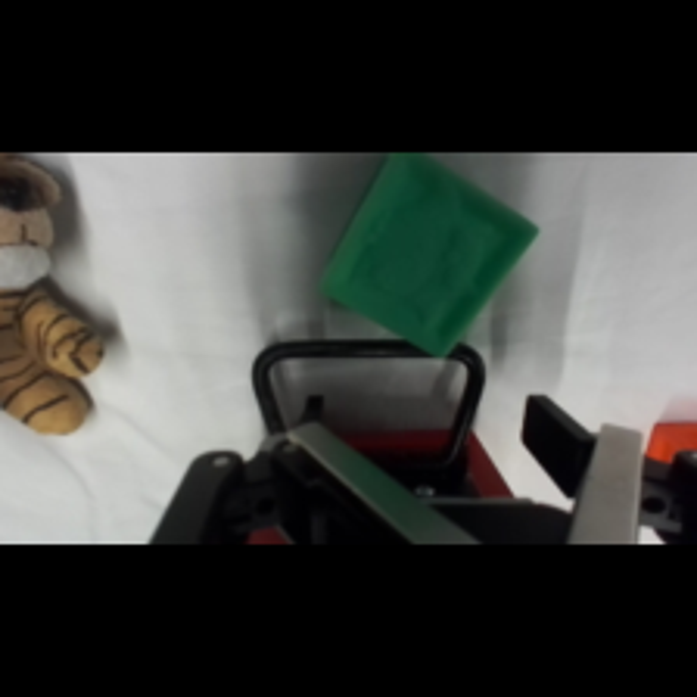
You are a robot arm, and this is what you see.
Question: So how far away from us is the small tiger toy in this picture? [centimetres] Reply in plain English.
Answer: The small tiger toy sits 16.4 cm from the camera.

Question: distance from the green block @ (427, 247) to the small tiger toy @ (45, 353)? [centimetres] Reply in plain English.
Answer: The distance from the green block @ (427, 247) to the small tiger toy @ (45, 353) is 16.9 cm.

Question: In the real world, how wide is the green block? [centimetres] Reply in plain English.
Answer: The estimated width of the green block is 5.8 cm.

